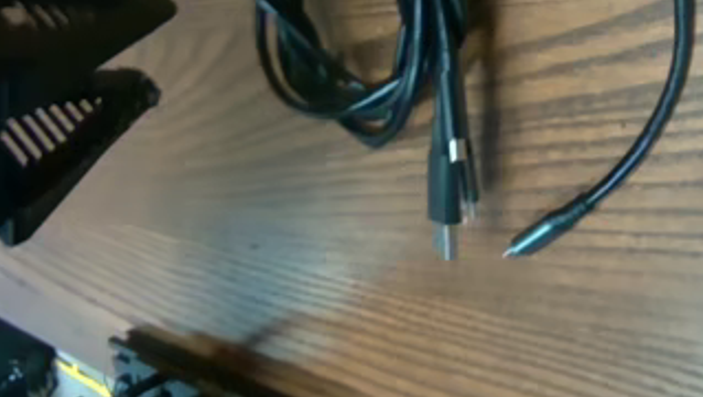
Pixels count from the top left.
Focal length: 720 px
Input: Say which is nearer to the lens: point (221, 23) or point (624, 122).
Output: Point (624, 122) is closest.
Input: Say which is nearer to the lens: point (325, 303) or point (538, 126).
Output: Point (538, 126) is closest.
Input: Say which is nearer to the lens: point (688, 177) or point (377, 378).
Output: Point (688, 177) is closest.
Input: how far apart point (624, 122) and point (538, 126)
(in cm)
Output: Best guess: 3.3 cm.
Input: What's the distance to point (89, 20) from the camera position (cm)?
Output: I'd estimate 23.7 cm.
